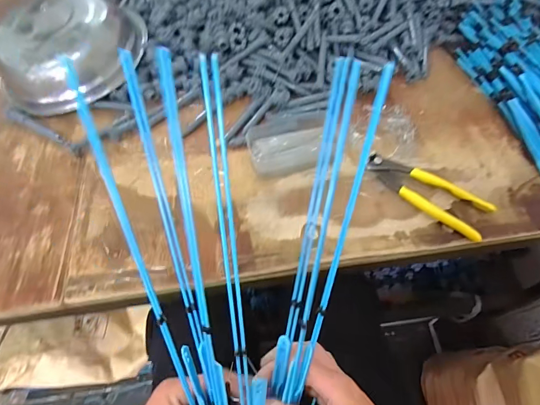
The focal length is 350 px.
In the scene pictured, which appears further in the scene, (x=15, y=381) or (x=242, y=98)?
(x=15, y=381)

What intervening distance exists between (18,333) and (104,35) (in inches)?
21.84

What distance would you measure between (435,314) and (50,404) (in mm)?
1205

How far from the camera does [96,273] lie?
1.342 feet

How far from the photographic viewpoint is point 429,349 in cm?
108.0

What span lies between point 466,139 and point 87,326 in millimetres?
793

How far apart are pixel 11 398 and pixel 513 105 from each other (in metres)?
1.446

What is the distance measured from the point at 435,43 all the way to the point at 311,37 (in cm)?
22.2

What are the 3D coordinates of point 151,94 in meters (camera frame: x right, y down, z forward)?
(-0.171, -0.158, 0.532)

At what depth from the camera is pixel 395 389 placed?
3.524ft

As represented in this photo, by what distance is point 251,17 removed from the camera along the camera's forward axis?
54.3 centimetres

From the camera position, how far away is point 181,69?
542 mm

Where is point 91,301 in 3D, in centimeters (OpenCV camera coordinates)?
(-18.9, 10.7, 39.6)

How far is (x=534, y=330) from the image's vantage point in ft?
3.126

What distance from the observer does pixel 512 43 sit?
0.517m

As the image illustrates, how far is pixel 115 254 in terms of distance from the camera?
1.376ft

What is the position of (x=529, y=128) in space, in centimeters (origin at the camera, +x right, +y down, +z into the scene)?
(36.0, -10.3, 45.8)

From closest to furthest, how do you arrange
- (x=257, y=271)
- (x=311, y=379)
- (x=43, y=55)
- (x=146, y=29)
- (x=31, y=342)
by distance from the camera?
(x=311, y=379) → (x=257, y=271) → (x=43, y=55) → (x=146, y=29) → (x=31, y=342)

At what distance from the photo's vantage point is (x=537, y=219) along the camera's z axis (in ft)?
1.348

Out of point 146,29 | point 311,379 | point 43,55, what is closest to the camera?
point 311,379

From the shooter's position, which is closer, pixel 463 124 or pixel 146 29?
pixel 463 124

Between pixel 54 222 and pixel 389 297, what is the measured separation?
1000 millimetres

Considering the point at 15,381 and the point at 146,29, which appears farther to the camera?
the point at 15,381
